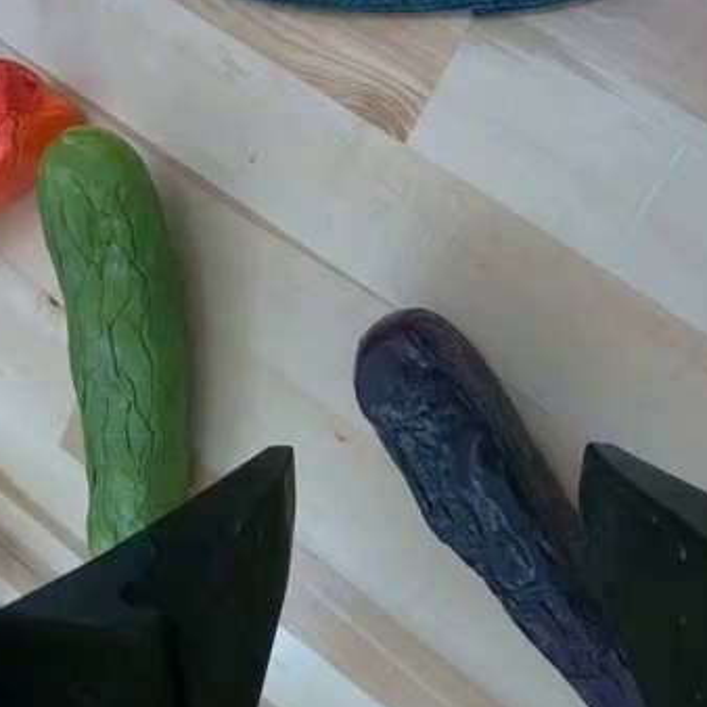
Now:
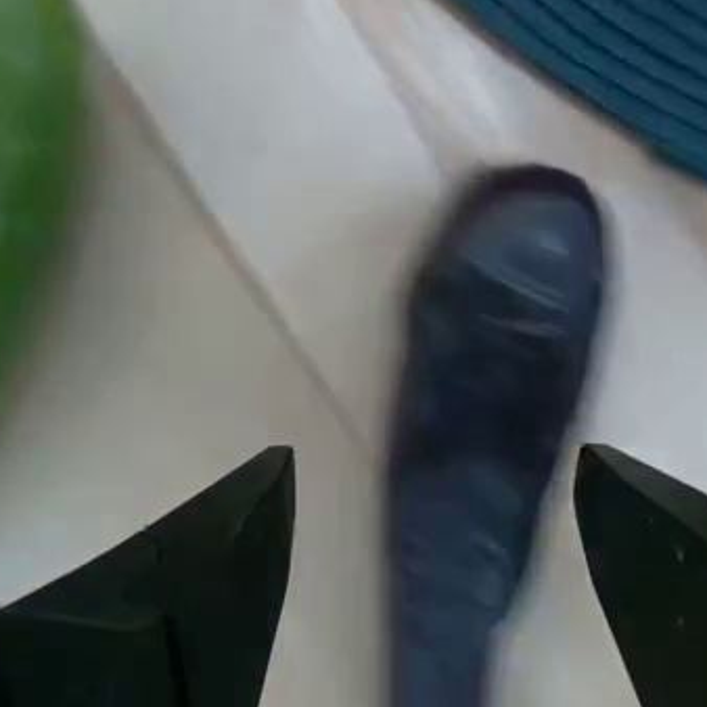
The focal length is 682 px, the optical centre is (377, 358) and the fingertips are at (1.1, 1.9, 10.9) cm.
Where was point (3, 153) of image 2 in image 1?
[118, 231]
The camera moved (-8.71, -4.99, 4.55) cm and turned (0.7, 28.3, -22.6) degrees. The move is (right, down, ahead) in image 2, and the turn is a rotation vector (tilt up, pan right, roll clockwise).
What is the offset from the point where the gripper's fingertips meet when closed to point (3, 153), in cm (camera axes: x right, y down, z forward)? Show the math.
Match in image 1: (118, 231)
Lens distortion: small
Without the rotation = (118, 231) rotated by (-0.7, -28.3, 22.6) degrees = (-282, -13)
Disparity in x = -282 - 3 = -285 px
Pixels from centre = -282 - 377 = -659 px
Depth = (focal length × move right - pixels from centre × move ahead) / disparity = (682 × (-8.71) - (-659) × 4.55) / (-285) = (-5940.22 - (-2998.45)) / (-285) = -2941.77 / (-285) = 10.3 cm
Right of the camera = (x - centre x) × depth / focal length = (3 - 377) × 10.3 / 682 = -5.6 cm
Down from the camera = (y - centre y) × depth / focal length = (153 - 358) × 10.3 / 682 = -3.1 cm
Offset = (right, down, depth) - fingertips = (-5.6, -3.1, 10.3) - (1.1, 1.9, 10.9) = (-6.7, -5.0, -0.6) cm
Between the fingers? no
